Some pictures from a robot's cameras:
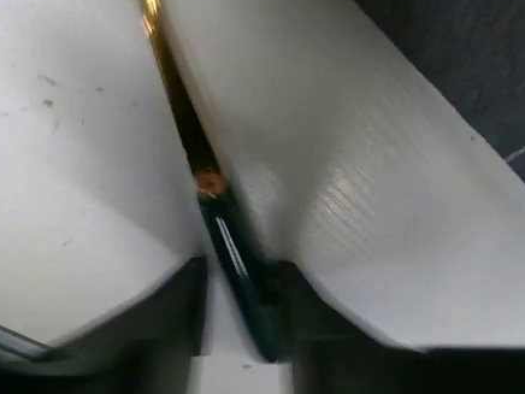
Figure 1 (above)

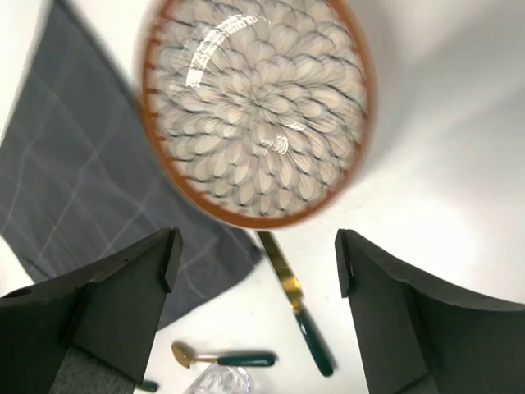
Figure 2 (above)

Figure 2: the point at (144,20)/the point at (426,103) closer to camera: point at (426,103)
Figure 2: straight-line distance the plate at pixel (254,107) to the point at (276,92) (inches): 1.0
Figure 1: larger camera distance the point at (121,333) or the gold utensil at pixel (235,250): gold utensil at pixel (235,250)
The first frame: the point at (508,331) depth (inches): 6.7
